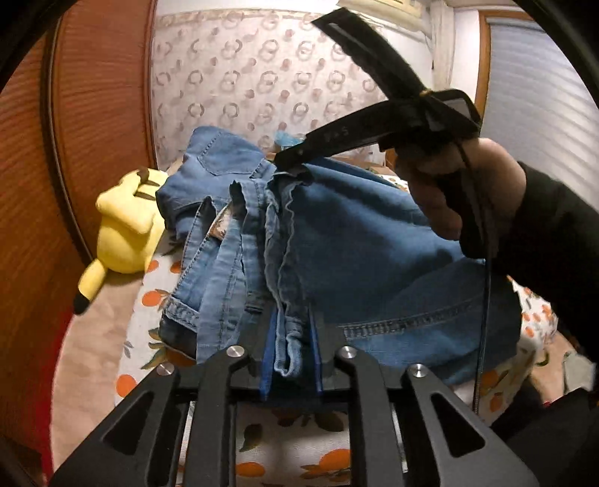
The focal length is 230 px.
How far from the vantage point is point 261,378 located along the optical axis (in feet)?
0.23

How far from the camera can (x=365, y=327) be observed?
0.14 m

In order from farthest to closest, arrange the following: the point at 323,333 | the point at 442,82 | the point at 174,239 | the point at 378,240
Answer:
1. the point at 442,82
2. the point at 174,239
3. the point at 378,240
4. the point at 323,333

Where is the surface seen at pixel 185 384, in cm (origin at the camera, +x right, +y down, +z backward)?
(-3.6, 4.4, -6.2)

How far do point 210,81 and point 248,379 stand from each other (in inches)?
85.23

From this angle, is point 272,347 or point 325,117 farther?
point 325,117

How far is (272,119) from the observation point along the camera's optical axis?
1.80 m

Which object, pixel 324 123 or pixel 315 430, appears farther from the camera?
pixel 324 123

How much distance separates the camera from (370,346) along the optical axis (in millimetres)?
129

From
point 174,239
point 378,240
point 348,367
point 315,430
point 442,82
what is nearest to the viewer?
point 348,367

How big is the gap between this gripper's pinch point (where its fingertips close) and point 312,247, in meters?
0.05

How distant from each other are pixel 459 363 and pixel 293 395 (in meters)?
0.12

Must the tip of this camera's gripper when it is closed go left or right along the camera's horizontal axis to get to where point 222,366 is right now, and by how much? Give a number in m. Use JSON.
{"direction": "left", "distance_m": 0.024}

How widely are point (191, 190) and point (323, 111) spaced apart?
2011mm

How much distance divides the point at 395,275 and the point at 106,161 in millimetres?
956

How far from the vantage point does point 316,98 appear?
68.23 inches

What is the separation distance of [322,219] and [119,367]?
205 mm

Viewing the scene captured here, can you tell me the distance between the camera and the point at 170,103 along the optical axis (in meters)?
1.53

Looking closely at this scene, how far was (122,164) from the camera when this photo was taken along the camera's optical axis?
2.397 feet

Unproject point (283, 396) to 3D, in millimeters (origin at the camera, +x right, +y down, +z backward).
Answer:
(-6, 83, -115)

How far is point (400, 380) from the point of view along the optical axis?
6.6 cm

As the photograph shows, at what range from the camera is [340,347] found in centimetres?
8.1

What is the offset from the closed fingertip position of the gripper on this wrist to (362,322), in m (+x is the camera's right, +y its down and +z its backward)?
(0.044, 0.010, -0.009)

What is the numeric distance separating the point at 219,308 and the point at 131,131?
1088mm

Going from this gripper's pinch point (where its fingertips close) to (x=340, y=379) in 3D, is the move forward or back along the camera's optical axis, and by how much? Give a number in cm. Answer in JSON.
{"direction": "back", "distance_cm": 6.2}

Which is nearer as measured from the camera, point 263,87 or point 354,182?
point 354,182

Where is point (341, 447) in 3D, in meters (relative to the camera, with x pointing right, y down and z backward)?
(0.031, 0.125, -0.107)
